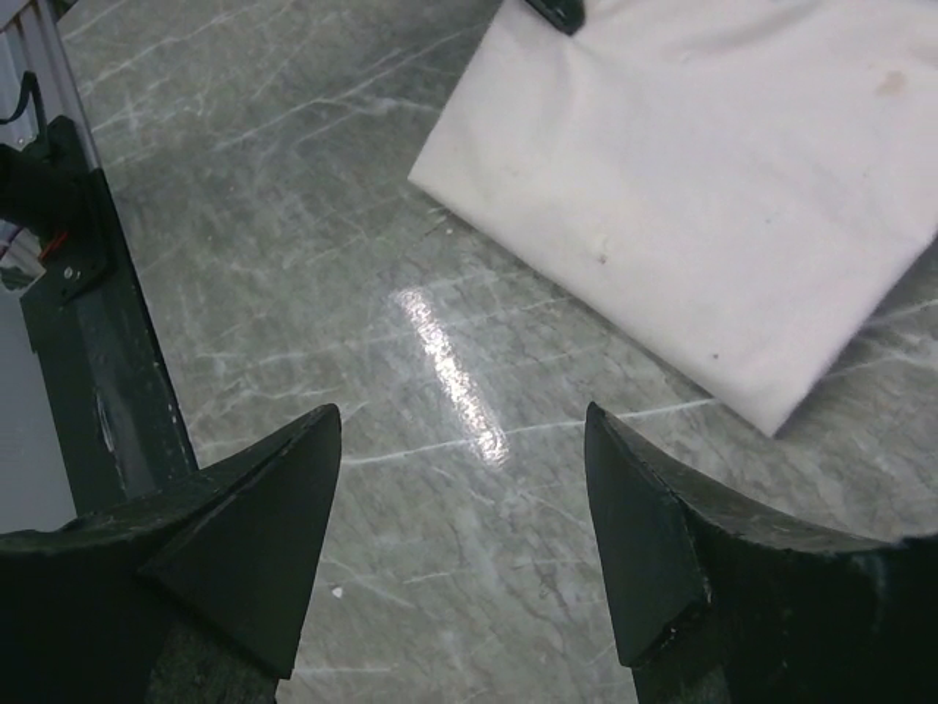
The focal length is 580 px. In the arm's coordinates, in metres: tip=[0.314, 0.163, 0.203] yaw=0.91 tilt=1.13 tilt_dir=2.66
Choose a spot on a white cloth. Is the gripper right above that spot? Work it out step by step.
White cloth: at (714, 167)
Spot straight below the gripper: (597, 453)
Gap right in the image ~ 0.074 m
Gap up in the image ~ 0.148 m
Image right, in the arm's axes = (cos(yaw), sin(yaw)) = (cos(0.91), sin(0.91)) = (0.614, 0.790)
Image up, in the arm's axes = (-sin(yaw), cos(yaw)) = (-0.790, 0.614)
Move = gap right * image right + gap up * image up = 0.074 * (0.614, 0.790) + 0.148 * (-0.790, 0.614) = (-0.071, 0.149) m
New position = tip + move = (0.314, 0.163) + (-0.071, 0.149) = (0.243, 0.312) m
Length of the move = sqrt((-0.071)**2 + 0.149**2) = 0.165 m
Lined up (within 0.02 m)? 0.165 >= 0.02, so no
